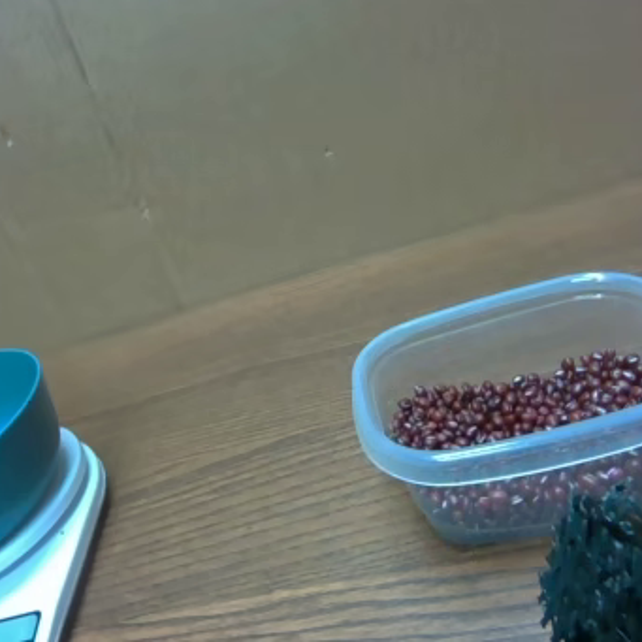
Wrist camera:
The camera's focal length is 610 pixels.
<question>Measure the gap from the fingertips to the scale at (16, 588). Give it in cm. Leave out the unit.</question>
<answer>30.3</answer>
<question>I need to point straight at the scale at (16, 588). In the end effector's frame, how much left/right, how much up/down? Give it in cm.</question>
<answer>left: 13.8 / down: 21.3</answer>
